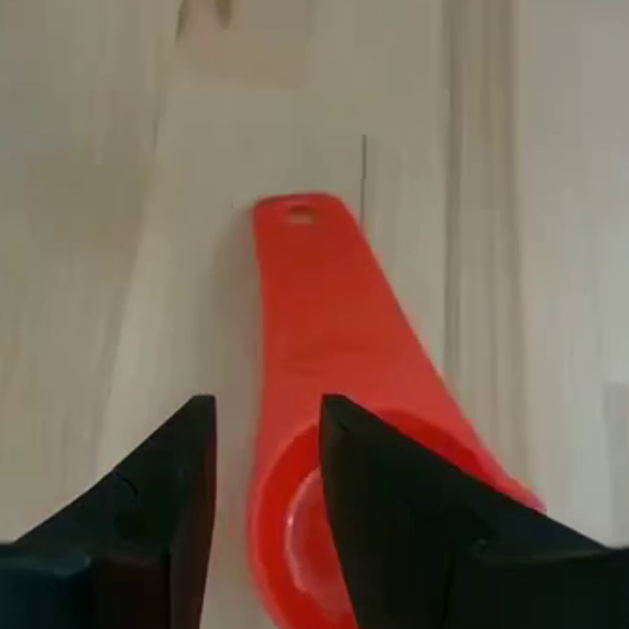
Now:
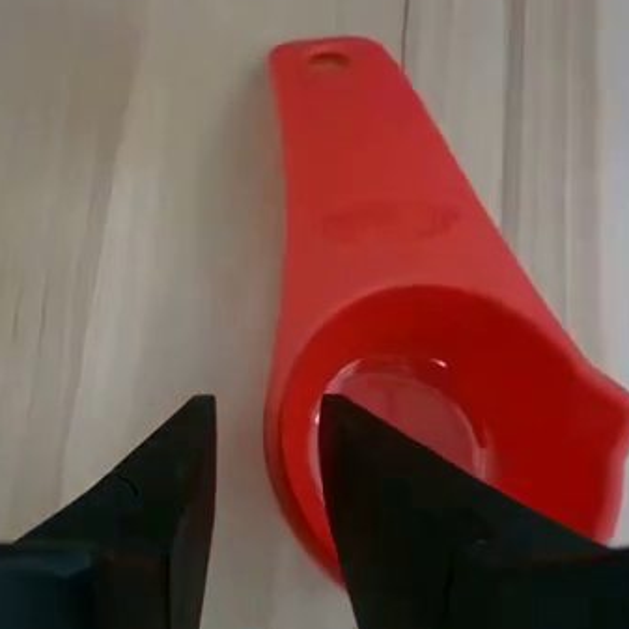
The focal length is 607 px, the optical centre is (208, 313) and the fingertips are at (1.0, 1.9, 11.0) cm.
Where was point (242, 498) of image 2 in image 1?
[228, 587]
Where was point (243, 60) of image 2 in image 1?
[231, 214]
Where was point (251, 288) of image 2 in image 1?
[236, 405]
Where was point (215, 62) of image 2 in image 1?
[209, 214]
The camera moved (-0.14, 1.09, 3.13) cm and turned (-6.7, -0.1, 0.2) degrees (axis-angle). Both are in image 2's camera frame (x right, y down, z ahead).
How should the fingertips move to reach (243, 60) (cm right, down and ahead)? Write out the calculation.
Same point in image 1: (231, 214)
Lens distortion: small
With the camera's turn undone = (231, 214) rotated by (6.7, 0.1, -0.2) degrees = (232, 139)
Shift in y = 139 - 60 = 79 px
Pixels from centre = 139 - 313 = -174 px
Depth = (focal length * move down - pixels from centre * move ahead) / shift = (607 * 1.09 - (-174) * 3.13) / 79 = (661.63 - (-544.62)) / 79 = 1206.25 / 79 = 15.3 cm
Right of the camera = (x - centre x) * depth / focal length = (243 - 208) * 15.3 / 607 = 0.9 cm
Down from the camera = (y - centre y) * depth / focal length = (60 - 313) * 15.3 / 607 = -6.4 cm
From the fingertips = (right, down, depth) - fingertips = (0.9, -6.4, 15.3) - (1.0, 1.9, 11.0) = (-0.1, -8.3, 4.3) cm
Is that point where the fingertips would close? no
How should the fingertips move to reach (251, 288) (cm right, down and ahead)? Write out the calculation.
Same point in image 1: (236, 405)
Lens distortion: small
With the camera's turn undone = (236, 405) rotated by (6.7, 0.1, -0.2) degrees = (237, 333)
Shift in y = 333 - 288 = 45 px
Pixels from centre = 333 - 313 = 20 px
Depth = (focal length * move down - pixels from centre * move ahead) / shift = (607 * 1.09 - 20 * 3.13) / 45 = (661.63 - 62.6) / 45 = 599.03 / 45 = 13.3 cm
Right of the camera = (x - centre x) * depth / focal length = (251 - 208) * 13.3 / 607 = 0.9 cm
Down from the camera = (y - centre y) * depth / focal length = (288 - 313) * 13.3 / 607 = -0.5 cm
From the fingertips = (right, down, depth) - fingertips = (0.9, -0.5, 13.3) - (1.0, 1.9, 11.0) = (-0.1, -2.4, 2.3) cm
Is that point where the fingertips would close? no
